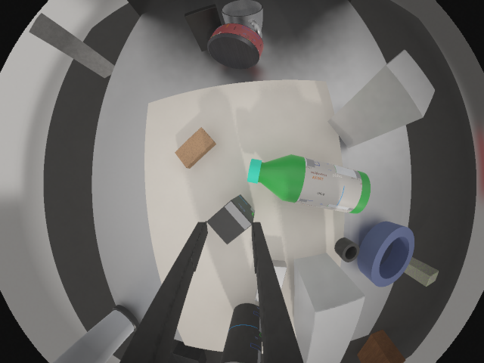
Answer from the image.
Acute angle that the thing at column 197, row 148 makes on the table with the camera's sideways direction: 41 deg
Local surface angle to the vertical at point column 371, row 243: 0 deg
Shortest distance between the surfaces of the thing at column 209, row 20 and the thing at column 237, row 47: 27 mm
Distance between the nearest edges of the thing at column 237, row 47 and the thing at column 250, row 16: 24 mm
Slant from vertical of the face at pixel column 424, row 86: 90 deg
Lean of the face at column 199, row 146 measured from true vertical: 90 deg
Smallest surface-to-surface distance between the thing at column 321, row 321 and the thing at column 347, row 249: 14 mm
